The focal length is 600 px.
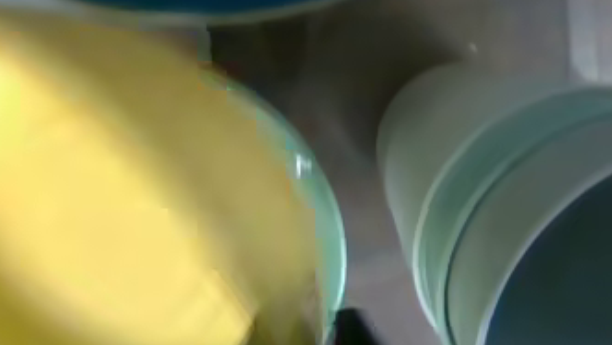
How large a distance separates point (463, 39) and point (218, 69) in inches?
3.64

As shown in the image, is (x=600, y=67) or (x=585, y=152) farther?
(x=600, y=67)

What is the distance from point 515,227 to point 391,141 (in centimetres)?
9.4

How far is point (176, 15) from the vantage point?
0.463 ft

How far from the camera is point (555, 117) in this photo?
12.3 centimetres

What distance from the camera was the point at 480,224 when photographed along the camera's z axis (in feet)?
0.390

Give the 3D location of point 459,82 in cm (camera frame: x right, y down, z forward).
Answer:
(5.0, -3.0, 19.3)

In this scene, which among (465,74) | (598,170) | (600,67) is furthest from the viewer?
(600,67)

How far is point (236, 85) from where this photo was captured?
0.217 meters

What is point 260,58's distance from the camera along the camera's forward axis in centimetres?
21.6

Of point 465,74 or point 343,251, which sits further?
point 343,251

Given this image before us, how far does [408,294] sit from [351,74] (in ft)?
0.326

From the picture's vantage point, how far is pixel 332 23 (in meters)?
0.214

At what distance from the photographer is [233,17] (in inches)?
5.61

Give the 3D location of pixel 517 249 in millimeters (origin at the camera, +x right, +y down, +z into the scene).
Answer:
(37, 14, 106)

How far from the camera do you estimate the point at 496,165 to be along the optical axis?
0.404 ft

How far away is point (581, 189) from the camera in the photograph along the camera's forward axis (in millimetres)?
102

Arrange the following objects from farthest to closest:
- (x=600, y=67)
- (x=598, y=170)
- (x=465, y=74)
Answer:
1. (x=600, y=67)
2. (x=465, y=74)
3. (x=598, y=170)

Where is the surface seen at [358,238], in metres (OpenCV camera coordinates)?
(0.022, 0.027, 0.247)

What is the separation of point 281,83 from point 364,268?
0.086 meters

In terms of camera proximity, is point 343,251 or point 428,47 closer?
point 428,47

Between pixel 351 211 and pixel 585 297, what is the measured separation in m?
0.097

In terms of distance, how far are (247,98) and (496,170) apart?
116mm
